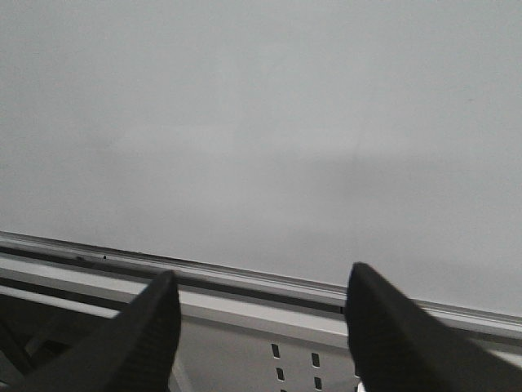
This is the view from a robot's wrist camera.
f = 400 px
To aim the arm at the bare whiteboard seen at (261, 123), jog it 0.00 meters left and 0.02 meters up.
